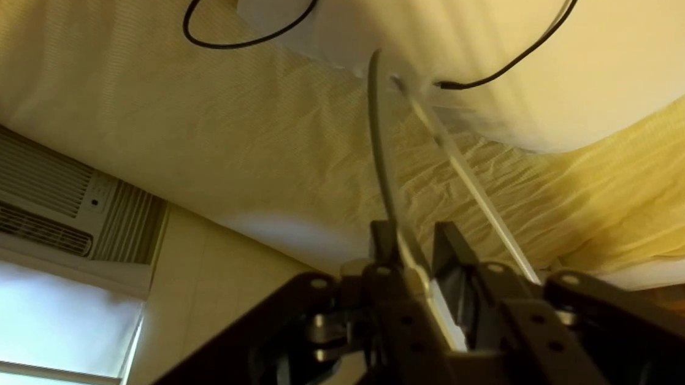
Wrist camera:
### Which sits closer to the camera, the surface at (621, 51) or the air conditioner, in this frame?
the surface at (621, 51)

### Estimate the distance from the camera to the surface at (519, 171). Report lengths in cm.
111.1 centimetres

### The surface at (545, 29) or the surface at (596, 245): which one is farther away from the camera?
the surface at (596, 245)

